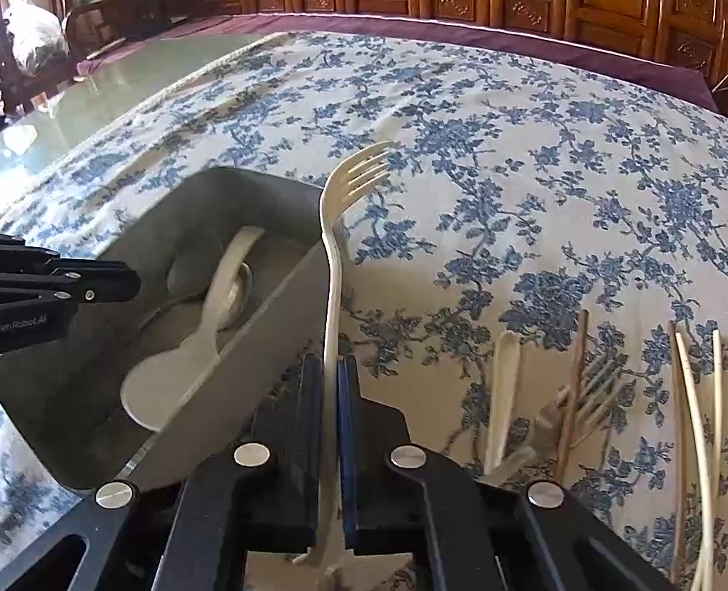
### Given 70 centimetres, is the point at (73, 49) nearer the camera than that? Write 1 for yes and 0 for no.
0

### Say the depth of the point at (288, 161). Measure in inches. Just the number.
14.9

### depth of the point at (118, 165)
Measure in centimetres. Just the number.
41.3

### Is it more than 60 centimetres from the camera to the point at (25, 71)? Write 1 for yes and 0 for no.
1

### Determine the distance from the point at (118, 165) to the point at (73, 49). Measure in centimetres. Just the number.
146.2

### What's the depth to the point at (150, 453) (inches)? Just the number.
5.9

